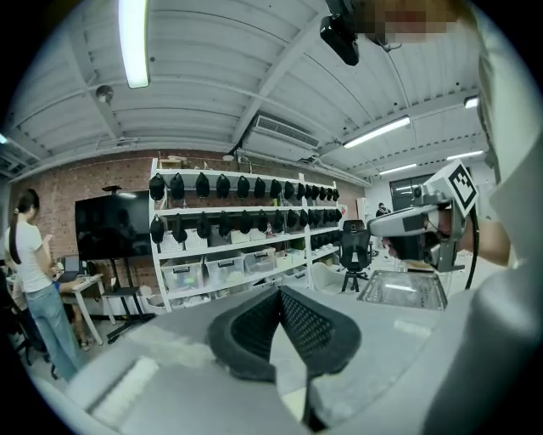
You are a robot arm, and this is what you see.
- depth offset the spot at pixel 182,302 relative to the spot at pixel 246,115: -33 centimeters.
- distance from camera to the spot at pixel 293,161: 251 centimeters.
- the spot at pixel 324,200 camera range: 230 centimeters.
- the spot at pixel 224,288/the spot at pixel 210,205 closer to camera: The spot at pixel 224,288.
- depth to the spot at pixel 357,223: 166 centimeters.
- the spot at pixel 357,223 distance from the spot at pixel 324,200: 82 centimeters.
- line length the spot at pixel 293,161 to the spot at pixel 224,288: 254 centimeters.
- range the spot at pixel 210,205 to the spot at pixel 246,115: 134 centimeters.
